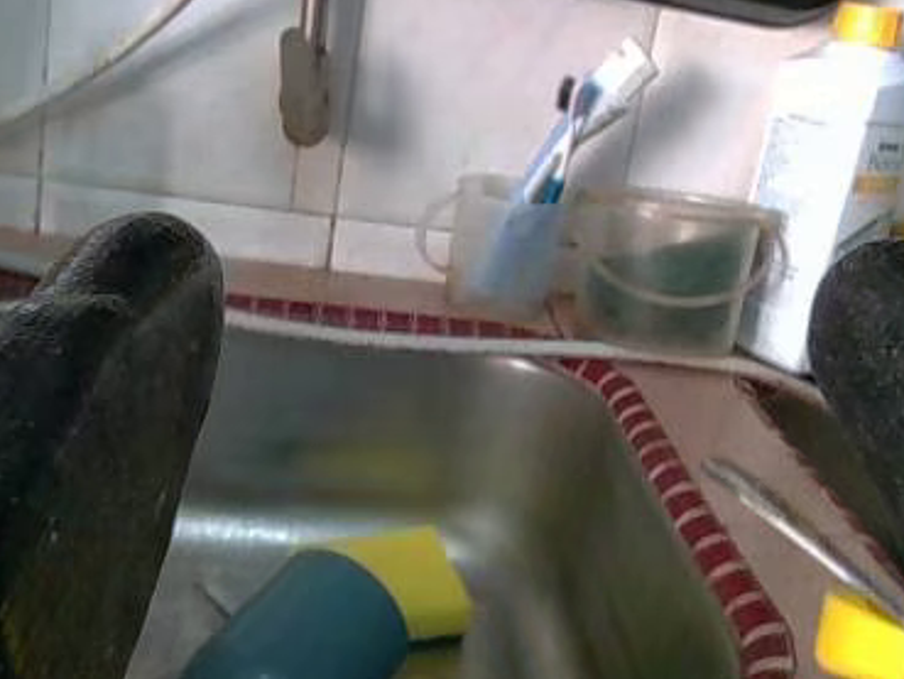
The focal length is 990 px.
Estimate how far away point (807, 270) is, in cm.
61.0
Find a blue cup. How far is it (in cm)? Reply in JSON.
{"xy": [302, 663], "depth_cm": 45.2}
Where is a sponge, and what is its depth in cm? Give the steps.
Location: (410, 560)
Endpoints: (375, 534), (467, 629)
Size in pixels = sqrt((467 - 375)^2 + (629 - 534)^2) = 132 px
True size ≈ 8.0 cm
Distance from the camera = focal length * true size / size in pixels = 990 * 8.0 / 132 = 60.0 cm
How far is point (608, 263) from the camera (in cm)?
58.3
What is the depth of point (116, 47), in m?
0.604
